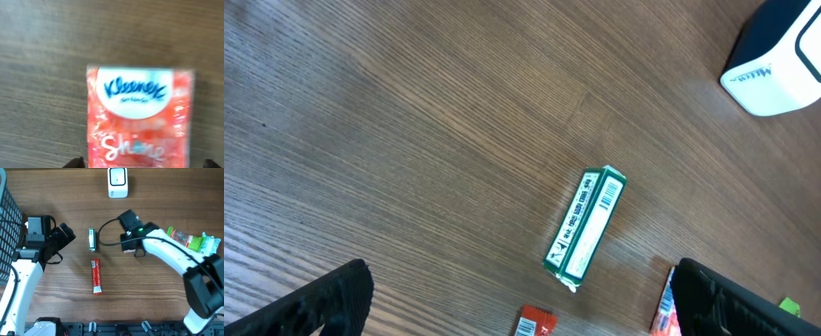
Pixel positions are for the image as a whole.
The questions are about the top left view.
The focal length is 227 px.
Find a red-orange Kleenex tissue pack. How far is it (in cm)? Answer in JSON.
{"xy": [139, 136], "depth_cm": 11.1}
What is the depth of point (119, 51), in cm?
13.7
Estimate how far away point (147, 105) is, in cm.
10.8
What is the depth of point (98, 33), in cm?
13.6
